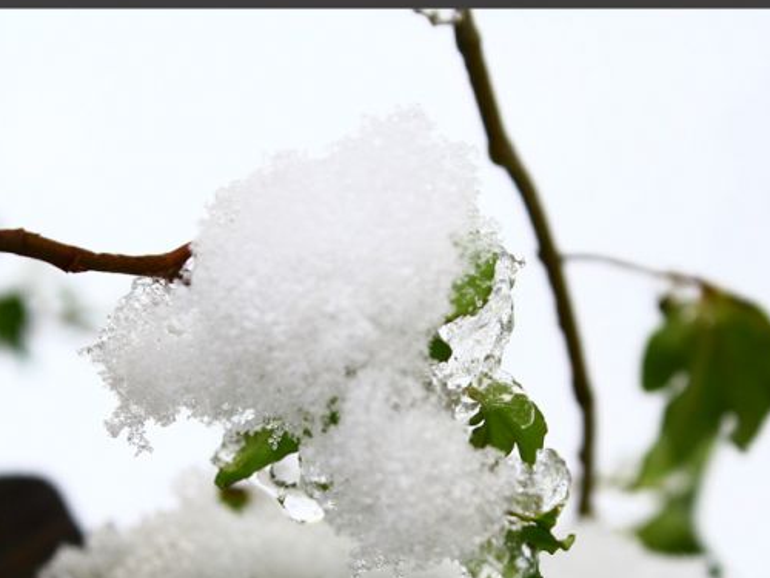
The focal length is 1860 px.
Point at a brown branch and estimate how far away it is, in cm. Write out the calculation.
Location: (547, 245)
Edge pixels: (464, 10), (589, 514)
Apparent size = √((589 − 464)² + (514 − 10)²) = 519 px
Physical size ≈ 8.3 cm
Depth = focal length × physical size / apparent size = 1860 × 8.3 / 519 = 29.7 cm
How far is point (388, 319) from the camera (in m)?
0.207
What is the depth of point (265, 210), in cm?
21.4
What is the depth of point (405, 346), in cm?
20.9
